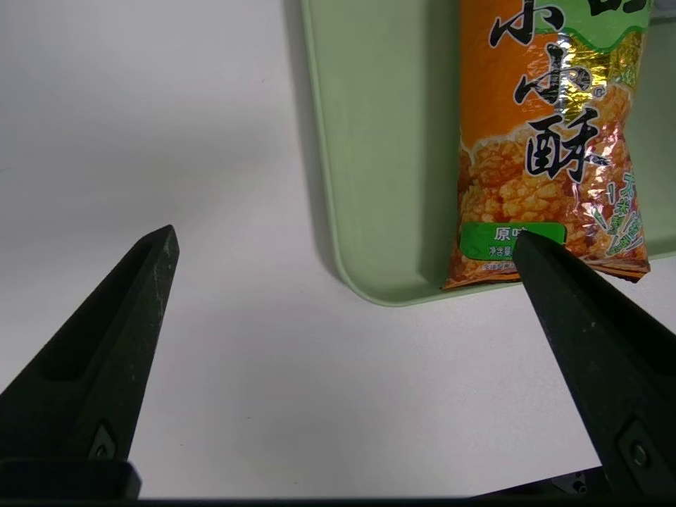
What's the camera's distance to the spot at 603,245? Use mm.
It's roughly 210mm from the lens.

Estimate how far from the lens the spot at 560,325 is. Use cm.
The depth is 10cm.

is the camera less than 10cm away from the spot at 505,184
no

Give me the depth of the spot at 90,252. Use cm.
Roughly 21cm.

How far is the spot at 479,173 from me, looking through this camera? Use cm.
21cm or so.

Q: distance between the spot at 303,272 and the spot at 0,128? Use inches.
Roughly 6in.

